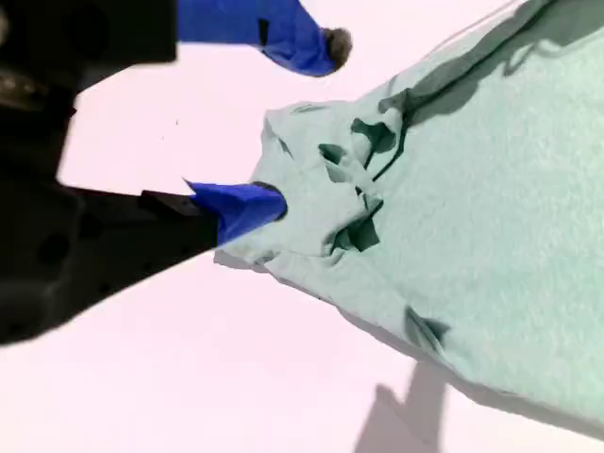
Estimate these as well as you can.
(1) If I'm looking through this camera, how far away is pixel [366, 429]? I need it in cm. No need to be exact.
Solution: About 17 cm from the camera.
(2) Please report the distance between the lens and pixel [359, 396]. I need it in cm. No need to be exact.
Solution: Somewhere near 17 cm.
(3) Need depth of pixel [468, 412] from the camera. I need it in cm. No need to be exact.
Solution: The depth is 14 cm.
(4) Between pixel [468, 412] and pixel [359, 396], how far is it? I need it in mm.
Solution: About 47 mm.
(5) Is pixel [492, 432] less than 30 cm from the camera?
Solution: yes
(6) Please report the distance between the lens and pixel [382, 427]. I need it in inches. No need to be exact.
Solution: Pixel [382, 427] sits about 6 in away.
